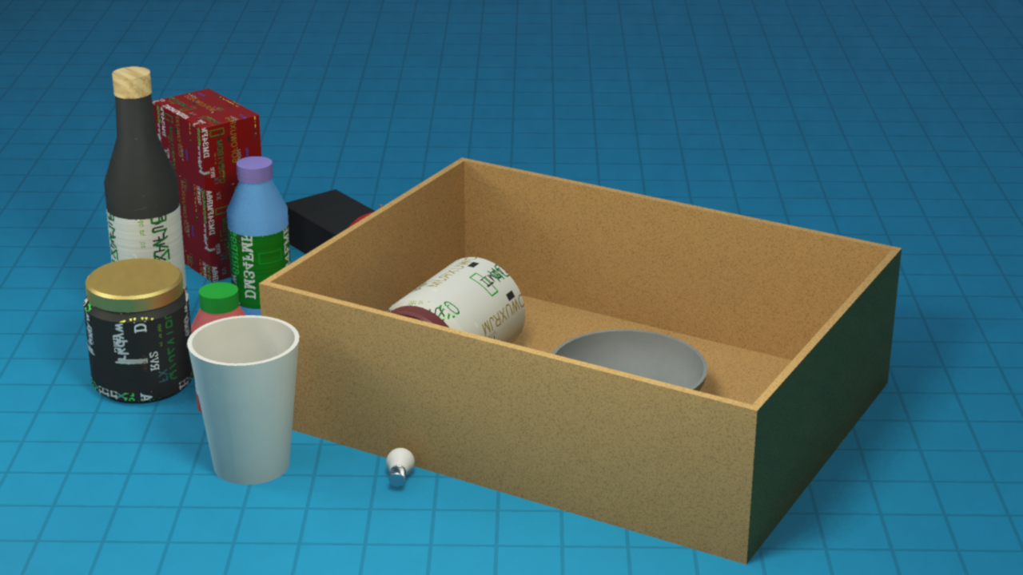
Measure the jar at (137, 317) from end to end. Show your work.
Real size ≈ 11.6 cm
Edge pixels: (132, 259), (145, 402)
Size in pixels = sqrt((145 - 132)^2 + (402 - 259)^2) = 144 px
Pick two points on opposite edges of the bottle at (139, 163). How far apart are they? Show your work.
Real size ≈ 15.7 cm
Edge pixels: (131, 67), (147, 257)
Size in pixels = sqrt((147 - 131)^2 + (257 - 67)^2) = 191 px
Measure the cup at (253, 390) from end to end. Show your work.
Real size ≈ 12.3 cm
Edge pixels: (238, 316), (273, 479)
Size in pixels = sqrt((273 - 238)^2 + (479 - 316)^2) = 167 px
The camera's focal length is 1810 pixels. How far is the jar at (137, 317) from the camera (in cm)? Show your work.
Distance = focal length * real size / size in pixels = 1810 * 11.6 / 144 = 145.8 cm
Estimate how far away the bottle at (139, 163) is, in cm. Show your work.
Distance = focal length * real size / size in pixels = 1810 * 15.7 / 191 = 148.8 cm
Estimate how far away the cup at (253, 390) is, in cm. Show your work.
Distance = focal length * real size / size in pixels = 1810 * 12.3 / 167 = 133.3 cm
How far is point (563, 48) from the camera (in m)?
2.27
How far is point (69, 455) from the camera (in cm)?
136.6
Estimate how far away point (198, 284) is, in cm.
164.0
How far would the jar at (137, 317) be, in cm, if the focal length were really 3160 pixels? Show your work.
Distance = focal length * real size / size in pixels = 3160 * 11.6 / 144 = 254.6 cm
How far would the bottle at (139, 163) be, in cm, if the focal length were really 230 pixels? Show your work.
Distance = focal length * real size / size in pixels = 230 * 15.7 / 191 = 18.9 cm
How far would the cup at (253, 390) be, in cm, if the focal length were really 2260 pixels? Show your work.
Distance = focal length * real size / size in pixels = 2260 * 12.3 / 167 = 166.5 cm
